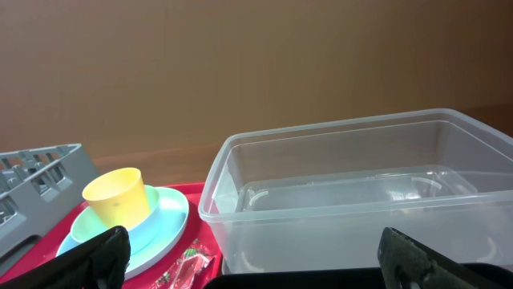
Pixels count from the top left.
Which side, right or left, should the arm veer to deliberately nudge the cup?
Left

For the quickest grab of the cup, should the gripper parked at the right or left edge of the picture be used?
Left

